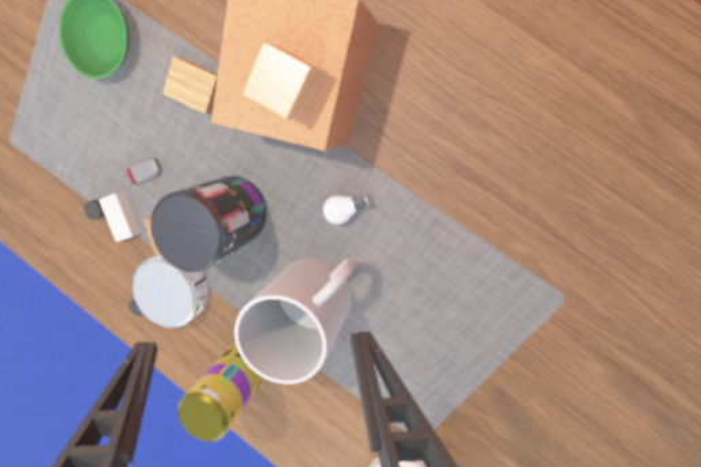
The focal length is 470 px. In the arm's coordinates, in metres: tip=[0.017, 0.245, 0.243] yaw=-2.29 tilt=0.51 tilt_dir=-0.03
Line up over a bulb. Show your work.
Bulb: at (344, 207)
Going straight down, the gripper lands at: (385, 187)
Offset right in the image ≈ -0.034 m
Offset up in the image ≈ -0.015 m
Image right, in the arm's axes = (cos(yaw), sin(yaw)) = (cos(-2.29), sin(-2.29)) = (-0.659, -0.752)
Image up, in the arm's axes = (-sin(yaw), cos(yaw)) = (0.752, -0.659)
Move = offset right × image right + offset up × image up = -0.034 × (-0.659, -0.752) + (-0.015) × (0.752, -0.659) = (0.011, 0.035) m
New position = tip + move = (0.017, 0.245) + (0.011, 0.035) = (0.028, 0.280) m
Length of the move = √(0.011² + 0.035²) = 0.037 m
Lined up already (within 0.02 m)? 0.037 ≥ 0.02, so no
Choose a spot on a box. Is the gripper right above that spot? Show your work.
Box: at (307, 35)
Going straight down, the gripper lands at: (385, 187)
Offset right in the image ≈ -0.046 m
Offset up in the image ≈ 0.123 m
Image right, in the arm's axes = (cos(yaw), sin(yaw)) = (cos(-2.29), sin(-2.29)) = (-0.659, -0.752)
Image up, in the arm's axes = (-sin(yaw), cos(yaw)) = (0.752, -0.659)
Move = offset right × image right + offset up × image up = -0.046 × (-0.659, -0.752) + 0.123 × (0.752, -0.659) = (0.123, -0.046) m
New position = tip + move = (0.017, 0.245) + (0.123, -0.046) = (0.140, 0.199) m
Length of the move = √(0.123² + (-0.046)²) = 0.131 m
Lined up (within 0.02 m)? 0.131 ≥ 0.02, so no
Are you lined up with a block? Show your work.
Block: at (282, 81)
Going straight down, the gripper lands at: (385, 187)
Offset right in the image ≈ -0.054 m
Offset up in the image ≈ 0.091 m
Image right, in the arm's axes = (cos(yaw), sin(yaw)) = (cos(-2.29), sin(-2.29)) = (-0.659, -0.752)
Image up, in the arm's axes = (-sin(yaw), cos(yaw)) = (0.752, -0.659)
Move = offset right × image right + offset up × image up = -0.054 × (-0.659, -0.752) + 0.091 × (0.752, -0.659) = (0.104, -0.019) m
New position = tip + move = (0.017, 0.245) + (0.104, -0.019) = (0.121, 0.226) m
Length of the move = √(0.104² + (-0.019)²) = 0.106 m
Lined up (within 0.02 m)? 0.106 ≥ 0.02, so no
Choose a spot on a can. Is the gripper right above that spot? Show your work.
Can: at (207, 222)
Going straight down, the gripper lands at: (385, 187)
Offset right in the image ≈ -0.135 m
Offset up in the image ≈ -0.014 m
Image right, in the arm's axes = (cos(yaw), sin(yaw)) = (cos(-2.29), sin(-2.29)) = (-0.659, -0.752)
Image up, in the arm's axes = (-sin(yaw), cos(yaw)) = (0.752, -0.659)
Move = offset right × image right + offset up × image up = -0.135 × (-0.659, -0.752) + (-0.014) × (0.752, -0.659) = (0.078, 0.111) m
New position = tip + move = (0.017, 0.245) + (0.078, 0.111) = (0.095, 0.356) m
Length of the move = √(0.078² + 0.111²) = 0.136 m
Lined up (within 0.02 m)? 0.136 ≥ 0.02, so no
